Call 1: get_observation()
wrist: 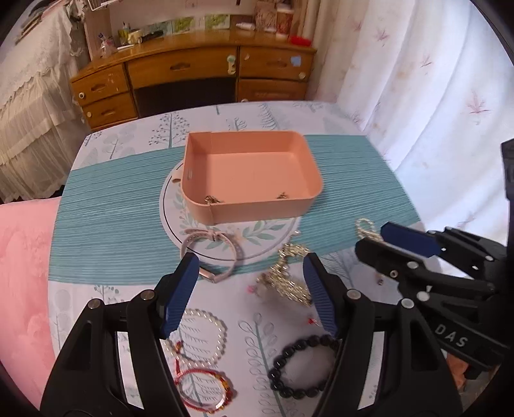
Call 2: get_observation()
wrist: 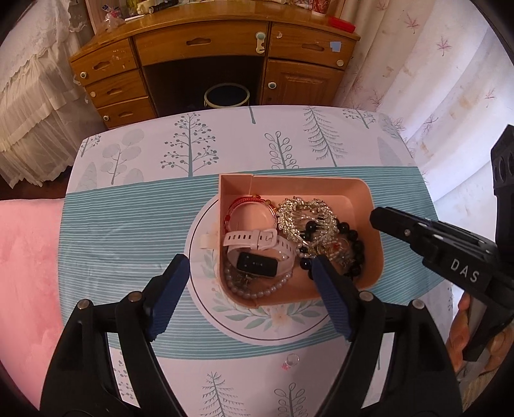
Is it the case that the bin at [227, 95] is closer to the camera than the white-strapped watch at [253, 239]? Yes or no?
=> No
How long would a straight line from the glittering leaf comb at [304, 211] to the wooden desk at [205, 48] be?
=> 76.4 centimeters
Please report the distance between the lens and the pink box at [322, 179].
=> 23.9 centimeters
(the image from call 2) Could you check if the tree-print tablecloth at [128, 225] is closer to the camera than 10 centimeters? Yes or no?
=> No
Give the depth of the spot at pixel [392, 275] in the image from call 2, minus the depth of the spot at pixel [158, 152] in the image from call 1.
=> -11.3 centimeters
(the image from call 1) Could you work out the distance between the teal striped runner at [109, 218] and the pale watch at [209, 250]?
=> 18.3 centimeters
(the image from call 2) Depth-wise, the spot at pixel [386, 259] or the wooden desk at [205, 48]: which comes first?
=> The spot at pixel [386, 259]
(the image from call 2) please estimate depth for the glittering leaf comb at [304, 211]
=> 25.2 centimeters
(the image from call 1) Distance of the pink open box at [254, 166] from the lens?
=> 33.9 centimeters
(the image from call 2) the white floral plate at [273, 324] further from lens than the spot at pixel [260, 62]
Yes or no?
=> No
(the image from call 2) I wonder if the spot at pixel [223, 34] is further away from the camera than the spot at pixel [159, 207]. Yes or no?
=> Yes
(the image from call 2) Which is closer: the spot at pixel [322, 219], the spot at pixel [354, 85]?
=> The spot at pixel [322, 219]
